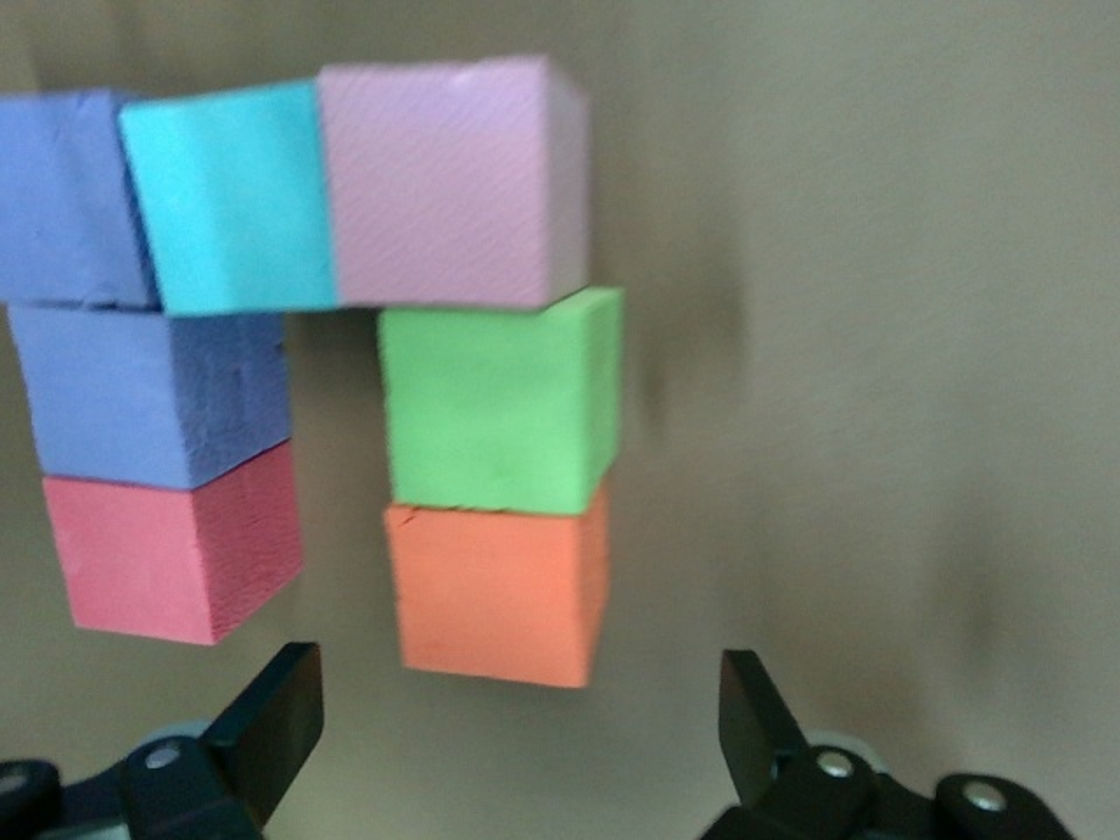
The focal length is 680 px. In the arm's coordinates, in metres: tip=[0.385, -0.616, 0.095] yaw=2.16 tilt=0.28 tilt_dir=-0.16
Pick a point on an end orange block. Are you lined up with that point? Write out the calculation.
End orange block: pixel (499, 587)
Where the gripper would land: (559, 591)
Gap right in the picture ≈ -0.018 m
Gap up in the picture ≈ 0.000 m
Picture right, in the arm's axes = (cos(yaw), sin(yaw)) = (cos(2.16), sin(2.16)) = (-0.556, 0.831)
Picture up, in the arm's axes = (-sin(yaw), cos(yaw)) = (-0.831, -0.556)
Move = gap right * picture right + gap up * picture up = -0.018 * (-0.556, 0.831) + 0.000 * (-0.831, -0.556) = (0.010, -0.015) m
Target = tip + move = (0.385, -0.616) + (0.010, -0.015) = (0.395, -0.631) m
Length of the move = sqrt(0.010^2 + (-0.015)^2) = 0.018 m
Lined up (within 0.02 m)? 0.018 < 0.02, so yes
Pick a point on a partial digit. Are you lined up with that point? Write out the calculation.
Partial digit: pixel (235, 219)
Where the gripper would land: (559, 591)
Gap right in the picture ≈ -0.090 m
Gap up in the picture ≈ 0.110 m
Picture right, in the arm's axes = (cos(yaw), sin(yaw)) = (cos(2.16), sin(2.16)) = (-0.556, 0.831)
Picture up, in the arm's axes = (-sin(yaw), cos(yaw)) = (-0.831, -0.556)
Move = gap right * picture right + gap up * picture up = -0.090 * (-0.556, 0.831) + 0.110 * (-0.831, -0.556) = (-0.041, -0.136) m
Target = tip + move = (0.385, -0.616) + (-0.041, -0.136) = (0.344, -0.752) m
Length of the move = sqrt((-0.041)^2 + (-0.136)^2) = 0.142 m
Lined up (within 0.02 m)? 0.142 >= 0.02, so no
